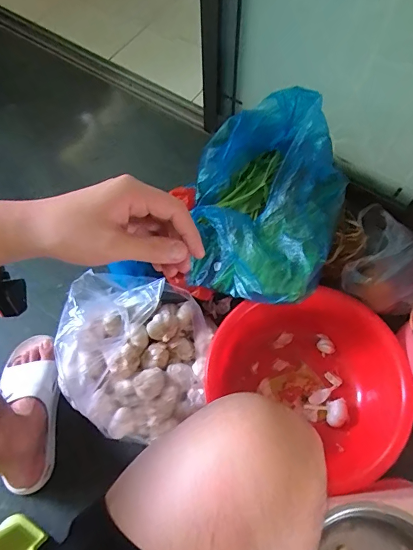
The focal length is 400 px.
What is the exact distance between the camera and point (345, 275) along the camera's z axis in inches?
31.76

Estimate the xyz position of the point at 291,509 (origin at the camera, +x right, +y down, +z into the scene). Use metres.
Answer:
(0.060, 0.166, 0.282)

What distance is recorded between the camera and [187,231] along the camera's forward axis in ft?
1.09

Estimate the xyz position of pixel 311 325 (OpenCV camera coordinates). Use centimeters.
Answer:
(21.8, 10.4, 82.3)

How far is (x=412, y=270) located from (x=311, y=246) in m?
0.21

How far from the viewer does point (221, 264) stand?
744mm

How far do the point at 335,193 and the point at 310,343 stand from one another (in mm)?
314

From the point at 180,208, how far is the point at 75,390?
1.715 ft

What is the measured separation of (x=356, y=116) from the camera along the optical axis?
791 millimetres

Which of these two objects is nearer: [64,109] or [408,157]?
[408,157]

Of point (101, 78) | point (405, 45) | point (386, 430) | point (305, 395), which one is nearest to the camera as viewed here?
point (405, 45)

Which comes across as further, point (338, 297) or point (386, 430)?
point (338, 297)

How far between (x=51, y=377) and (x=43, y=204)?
20.67 inches

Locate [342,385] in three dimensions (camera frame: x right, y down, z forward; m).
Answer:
(0.266, 0.216, 0.781)

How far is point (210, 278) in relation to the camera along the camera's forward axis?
2.426 ft

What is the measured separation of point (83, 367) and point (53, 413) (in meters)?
0.11

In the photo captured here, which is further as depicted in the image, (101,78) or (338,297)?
(101,78)

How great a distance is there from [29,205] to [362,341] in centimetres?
66.2

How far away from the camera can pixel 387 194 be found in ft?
2.91

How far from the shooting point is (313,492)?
294 millimetres

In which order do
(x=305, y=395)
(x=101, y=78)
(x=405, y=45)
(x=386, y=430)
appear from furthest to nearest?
(x=101, y=78) → (x=305, y=395) → (x=386, y=430) → (x=405, y=45)

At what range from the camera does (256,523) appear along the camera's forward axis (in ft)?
0.90

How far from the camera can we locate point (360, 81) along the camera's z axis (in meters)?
0.73
